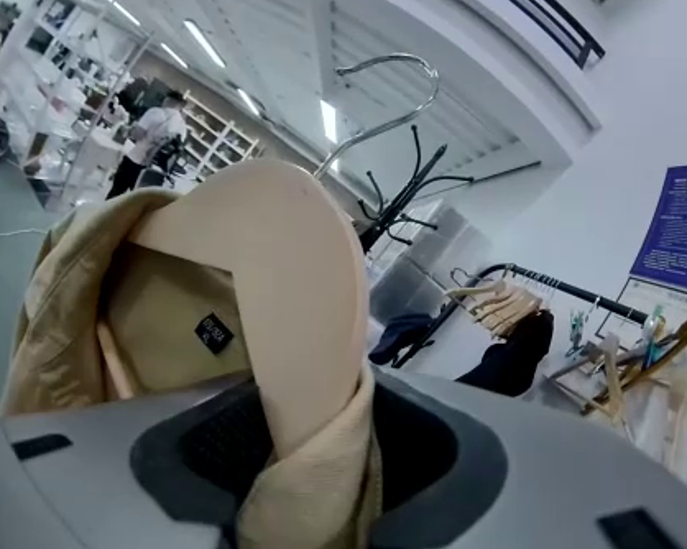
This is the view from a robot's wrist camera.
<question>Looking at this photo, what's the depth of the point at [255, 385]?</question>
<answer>3.6 inches</answer>
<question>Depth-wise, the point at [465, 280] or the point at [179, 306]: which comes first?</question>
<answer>the point at [179, 306]</answer>
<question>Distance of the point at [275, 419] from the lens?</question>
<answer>3.4 inches</answer>
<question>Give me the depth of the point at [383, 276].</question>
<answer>47.1 inches</answer>
